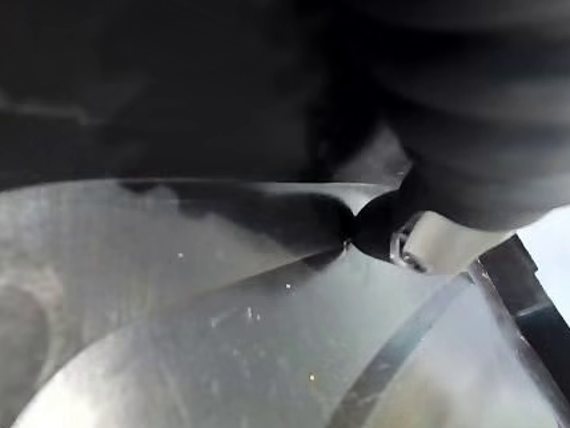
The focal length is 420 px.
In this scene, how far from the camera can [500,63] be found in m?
0.069

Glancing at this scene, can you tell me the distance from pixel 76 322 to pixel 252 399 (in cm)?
4.8

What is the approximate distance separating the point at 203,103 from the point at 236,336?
5.4 cm

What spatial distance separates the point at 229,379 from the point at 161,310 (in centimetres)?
2.5

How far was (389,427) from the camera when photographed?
136 mm

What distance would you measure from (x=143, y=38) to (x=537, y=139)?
6.8 centimetres

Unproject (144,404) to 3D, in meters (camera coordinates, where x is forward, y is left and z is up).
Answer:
(0.083, 0.030, -0.041)

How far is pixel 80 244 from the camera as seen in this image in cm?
8.0

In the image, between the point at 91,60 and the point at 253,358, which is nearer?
the point at 91,60

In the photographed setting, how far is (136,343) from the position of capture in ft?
0.278

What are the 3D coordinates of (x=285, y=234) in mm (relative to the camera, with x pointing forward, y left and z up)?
(110, 0, -5)

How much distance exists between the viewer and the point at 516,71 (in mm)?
69

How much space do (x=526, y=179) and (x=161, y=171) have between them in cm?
7.1

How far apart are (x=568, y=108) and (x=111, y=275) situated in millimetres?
85

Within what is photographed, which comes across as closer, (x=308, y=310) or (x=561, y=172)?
(x=561, y=172)

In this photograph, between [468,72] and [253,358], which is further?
[253,358]

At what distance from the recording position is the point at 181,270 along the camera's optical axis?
93 millimetres

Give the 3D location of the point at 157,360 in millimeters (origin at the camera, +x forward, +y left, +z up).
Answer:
(87, 28, -32)

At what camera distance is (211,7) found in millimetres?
75

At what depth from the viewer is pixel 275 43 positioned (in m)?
0.087

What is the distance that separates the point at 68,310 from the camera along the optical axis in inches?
3.02
